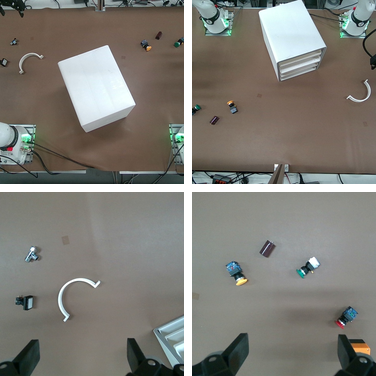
[INFO] TCP approach distance the red button at pixel (x=346, y=318): 35.0 cm
[INFO] sideways offset of the red button at pixel (x=346, y=318) from fingertips: right by 16.1 cm
